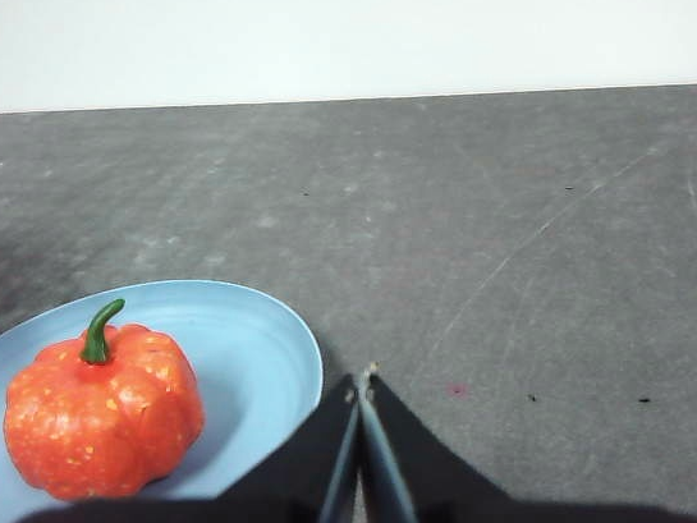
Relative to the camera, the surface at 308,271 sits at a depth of 40.6 cm.
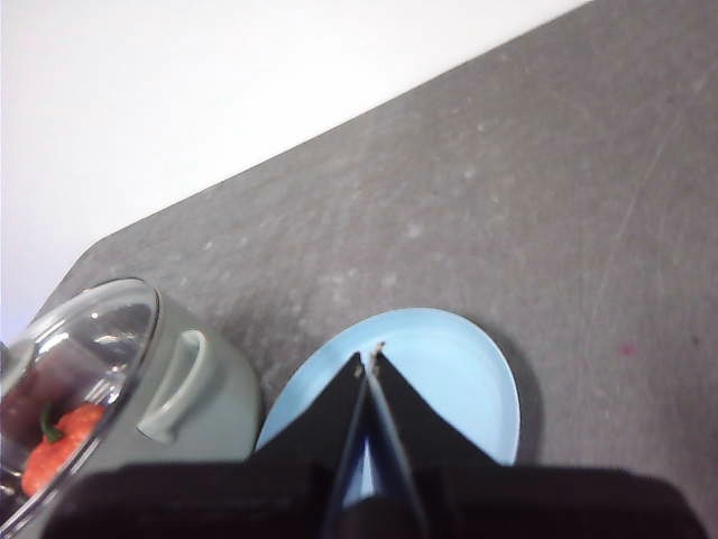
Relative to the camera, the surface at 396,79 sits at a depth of 75.1 cm.
